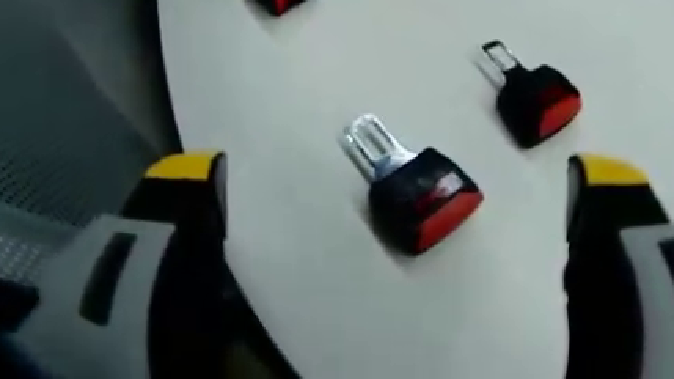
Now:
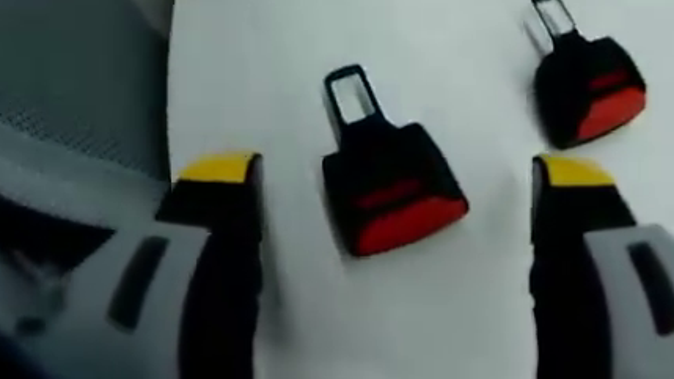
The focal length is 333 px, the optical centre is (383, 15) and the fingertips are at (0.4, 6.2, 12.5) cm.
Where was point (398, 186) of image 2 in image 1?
[432, 194]
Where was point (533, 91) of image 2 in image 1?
[498, 112]
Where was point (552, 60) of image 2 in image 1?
[507, 89]
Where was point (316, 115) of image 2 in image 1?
[341, 161]
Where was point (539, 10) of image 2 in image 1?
[489, 54]
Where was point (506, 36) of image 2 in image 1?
[465, 75]
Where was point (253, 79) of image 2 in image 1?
[275, 140]
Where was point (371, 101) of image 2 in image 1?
[388, 140]
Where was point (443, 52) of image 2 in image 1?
[425, 95]
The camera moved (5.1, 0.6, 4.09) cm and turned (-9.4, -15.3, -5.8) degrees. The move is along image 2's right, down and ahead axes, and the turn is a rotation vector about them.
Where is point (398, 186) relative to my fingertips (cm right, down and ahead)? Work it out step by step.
Match in image 1: (432, 194)
Lens distortion: significant, but it mostly cancels in the depth
With the camera's turn undone = (432, 194) rotated by (9.4, 15.3, 5.8) degrees = (505, 146)
Parallax in x = 505 − 398 = 107 px
Pixels from centre = 505 − 383 = 122 px
Depth = (focal length × move right − pixels from centre × move ahead) / parallax = (333 × 5.1 − 122 × 4.09) / 107 = (1698.3 − 498.98) / 107 = 1199.32 / 107 = 11.2 cm
Right of the camera ≈ 0.5 cm
Down from the camera ≈ 6.3 cm
From the fingertips = (right, down, depth) − fingertips = (0.5, 6.3, 11.2) − (0.4, 6.2, 12.5) = (0.1, 0.1, -1.3) cm
Between the fingers? yes
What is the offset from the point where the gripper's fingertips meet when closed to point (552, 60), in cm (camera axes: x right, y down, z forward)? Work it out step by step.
Match in image 1: (507, 89)
Lens distortion: too large to triangulate
Depth ≈ 14.2 cm
Right of the camera ≈ 7.9 cm
Down from the camera ≈ 2.1 cm
From the fingertips = (right, down, depth) − fingertips = (7.9, 2.1, 14.2) − (0.4, 6.2, 12.5) = (7.5, -4.1, 1.7) cm
Between the fingers? no
